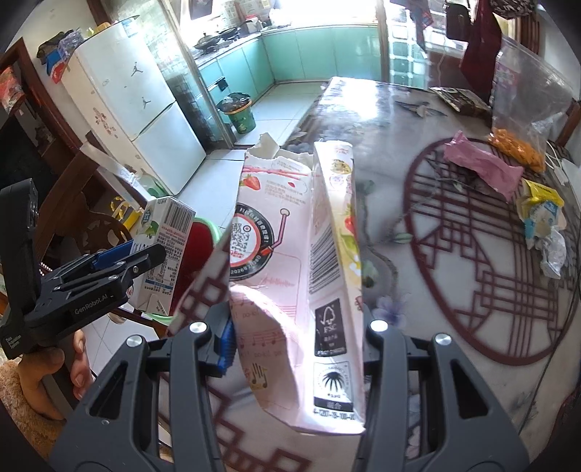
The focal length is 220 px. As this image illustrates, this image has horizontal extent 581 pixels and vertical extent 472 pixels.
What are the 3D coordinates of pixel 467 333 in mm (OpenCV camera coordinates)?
(205, 122, 173)

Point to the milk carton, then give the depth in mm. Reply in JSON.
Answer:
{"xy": [173, 235], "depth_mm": 191}

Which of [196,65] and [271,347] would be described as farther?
[196,65]

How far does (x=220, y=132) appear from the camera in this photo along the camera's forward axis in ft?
5.60

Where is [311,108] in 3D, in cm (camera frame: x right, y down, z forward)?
(5.4, -28.4, 47.9)

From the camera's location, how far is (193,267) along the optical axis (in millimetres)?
570

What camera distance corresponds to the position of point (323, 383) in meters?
0.07

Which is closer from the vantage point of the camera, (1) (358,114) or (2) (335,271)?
(2) (335,271)

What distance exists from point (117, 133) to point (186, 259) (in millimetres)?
1293

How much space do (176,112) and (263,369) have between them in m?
1.82

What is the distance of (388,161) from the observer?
13.26 inches

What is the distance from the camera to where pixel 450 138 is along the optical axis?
34.0 centimetres

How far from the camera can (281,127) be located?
5.957 ft

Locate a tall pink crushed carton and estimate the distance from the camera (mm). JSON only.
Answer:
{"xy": [291, 261], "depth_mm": 100}

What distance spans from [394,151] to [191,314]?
0.41 m

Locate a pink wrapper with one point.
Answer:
[483, 167]

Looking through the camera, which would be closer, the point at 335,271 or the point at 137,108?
the point at 335,271

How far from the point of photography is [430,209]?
10.70 inches

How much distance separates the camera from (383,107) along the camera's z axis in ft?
1.42

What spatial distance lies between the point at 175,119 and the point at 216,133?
0.42m

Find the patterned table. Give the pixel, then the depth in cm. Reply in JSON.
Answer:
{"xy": [454, 254], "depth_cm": 22.9}
